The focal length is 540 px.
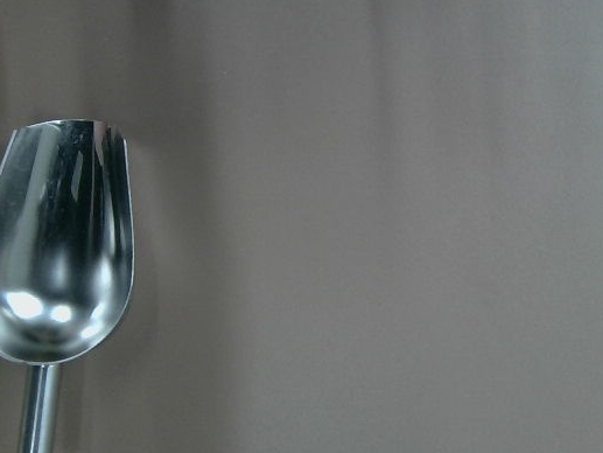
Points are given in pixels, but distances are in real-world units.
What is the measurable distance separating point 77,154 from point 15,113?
60 millimetres

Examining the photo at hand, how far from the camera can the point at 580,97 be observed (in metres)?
0.333

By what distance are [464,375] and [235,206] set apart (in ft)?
0.608

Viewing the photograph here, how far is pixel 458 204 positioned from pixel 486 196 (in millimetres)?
19

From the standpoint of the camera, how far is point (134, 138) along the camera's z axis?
1.153 feet

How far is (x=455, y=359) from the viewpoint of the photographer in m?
0.349

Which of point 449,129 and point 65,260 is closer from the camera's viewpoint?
point 65,260

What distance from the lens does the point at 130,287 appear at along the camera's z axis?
0.325m

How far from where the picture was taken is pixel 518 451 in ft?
1.150

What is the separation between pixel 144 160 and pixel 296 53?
12.0 centimetres

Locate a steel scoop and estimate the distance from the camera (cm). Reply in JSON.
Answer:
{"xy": [55, 245], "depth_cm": 31.9}

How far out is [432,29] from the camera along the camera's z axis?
33.6 centimetres

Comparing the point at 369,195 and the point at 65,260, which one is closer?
the point at 65,260

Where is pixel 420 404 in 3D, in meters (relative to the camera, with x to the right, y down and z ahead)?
(0.078, 0.116, 0.352)

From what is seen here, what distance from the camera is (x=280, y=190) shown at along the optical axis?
34.8 cm

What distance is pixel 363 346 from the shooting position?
1.155ft

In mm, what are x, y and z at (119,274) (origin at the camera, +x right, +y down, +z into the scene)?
(-106, 28, 324)
